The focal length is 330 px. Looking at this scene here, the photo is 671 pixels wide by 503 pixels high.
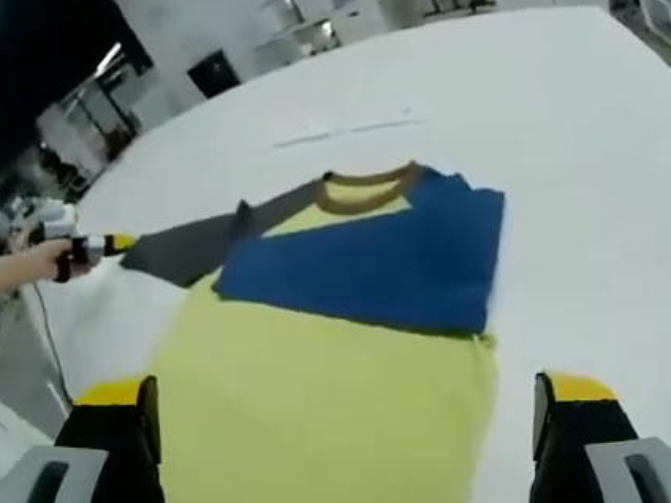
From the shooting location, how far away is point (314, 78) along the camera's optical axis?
2.736 ft

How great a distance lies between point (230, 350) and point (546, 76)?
576mm

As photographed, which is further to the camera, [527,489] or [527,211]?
[527,211]

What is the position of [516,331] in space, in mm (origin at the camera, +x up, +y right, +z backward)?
(-59, 129, -211)

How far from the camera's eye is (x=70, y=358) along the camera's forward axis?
45.8 centimetres

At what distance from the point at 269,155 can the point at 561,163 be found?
0.473 meters

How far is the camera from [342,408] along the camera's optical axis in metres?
0.231

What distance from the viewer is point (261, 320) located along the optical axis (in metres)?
0.326

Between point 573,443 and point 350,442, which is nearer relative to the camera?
point 573,443

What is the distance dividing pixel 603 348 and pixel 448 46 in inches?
27.60

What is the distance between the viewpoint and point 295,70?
101.4 cm

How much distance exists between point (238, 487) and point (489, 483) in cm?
18.8

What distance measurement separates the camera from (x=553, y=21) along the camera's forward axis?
53.3 centimetres

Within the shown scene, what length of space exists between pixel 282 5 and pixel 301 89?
6.767 ft

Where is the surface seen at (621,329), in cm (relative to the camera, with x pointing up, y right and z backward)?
(-5.9, 19.8, -16.7)

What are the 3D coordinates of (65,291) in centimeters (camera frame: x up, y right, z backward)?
(-12.1, -73.3, -69.0)

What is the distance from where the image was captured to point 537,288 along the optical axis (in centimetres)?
22.2

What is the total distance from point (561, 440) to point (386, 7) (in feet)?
8.591

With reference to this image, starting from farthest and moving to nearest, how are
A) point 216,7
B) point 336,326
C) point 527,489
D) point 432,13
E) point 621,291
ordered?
point 432,13
point 216,7
point 336,326
point 621,291
point 527,489

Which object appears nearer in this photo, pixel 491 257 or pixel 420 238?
pixel 491 257

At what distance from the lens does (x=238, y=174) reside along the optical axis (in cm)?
59.4

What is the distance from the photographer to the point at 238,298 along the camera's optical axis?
1.186 ft

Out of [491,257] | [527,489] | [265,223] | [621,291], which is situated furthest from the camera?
[265,223]
